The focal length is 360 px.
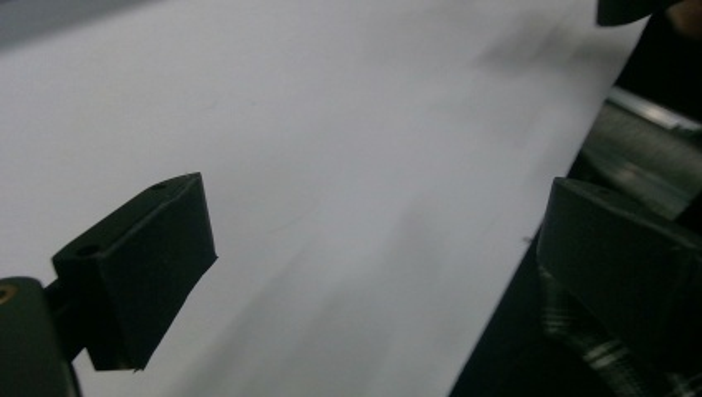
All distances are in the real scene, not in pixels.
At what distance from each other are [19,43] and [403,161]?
0.696 feet

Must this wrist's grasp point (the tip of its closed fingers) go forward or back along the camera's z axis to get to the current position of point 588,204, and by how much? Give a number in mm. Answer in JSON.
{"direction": "back", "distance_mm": 32}

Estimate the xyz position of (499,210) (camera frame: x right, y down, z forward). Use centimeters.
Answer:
(6.8, 0.6, 16.5)

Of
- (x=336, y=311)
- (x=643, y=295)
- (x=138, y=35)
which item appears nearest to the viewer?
(x=643, y=295)

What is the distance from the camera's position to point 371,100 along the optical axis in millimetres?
199

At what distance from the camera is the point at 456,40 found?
245 mm

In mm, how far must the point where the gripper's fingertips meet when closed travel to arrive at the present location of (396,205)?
49

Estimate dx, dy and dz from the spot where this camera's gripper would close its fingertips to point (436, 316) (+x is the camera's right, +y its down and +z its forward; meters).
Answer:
(0.022, 0.042, 0.022)

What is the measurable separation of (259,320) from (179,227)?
0.187 feet

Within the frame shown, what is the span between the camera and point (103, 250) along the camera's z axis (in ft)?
0.199

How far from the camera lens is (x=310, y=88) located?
0.198 meters

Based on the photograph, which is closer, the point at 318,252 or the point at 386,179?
the point at 318,252

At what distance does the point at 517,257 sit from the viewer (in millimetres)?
152

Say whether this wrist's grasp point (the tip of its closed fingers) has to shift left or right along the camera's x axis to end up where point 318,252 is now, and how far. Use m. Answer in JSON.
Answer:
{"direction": "left", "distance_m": 0.023}

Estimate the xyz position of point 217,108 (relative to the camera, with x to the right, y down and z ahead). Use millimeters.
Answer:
(-67, -46, 181)

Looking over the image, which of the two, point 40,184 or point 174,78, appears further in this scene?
point 174,78

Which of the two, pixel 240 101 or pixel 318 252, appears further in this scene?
pixel 240 101

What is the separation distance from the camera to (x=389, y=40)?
23.5 centimetres

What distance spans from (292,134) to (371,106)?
0.048 meters

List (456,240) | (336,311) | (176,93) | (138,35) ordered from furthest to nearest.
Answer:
1. (138,35)
2. (176,93)
3. (456,240)
4. (336,311)

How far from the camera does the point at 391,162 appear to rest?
0.174 metres

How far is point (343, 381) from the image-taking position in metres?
0.117

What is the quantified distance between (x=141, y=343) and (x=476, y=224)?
133mm

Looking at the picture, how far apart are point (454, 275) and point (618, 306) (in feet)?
0.239

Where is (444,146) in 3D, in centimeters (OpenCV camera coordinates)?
(4.8, -2.7, 18.5)

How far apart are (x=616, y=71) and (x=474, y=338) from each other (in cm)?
22.8

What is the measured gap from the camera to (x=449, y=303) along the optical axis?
137mm
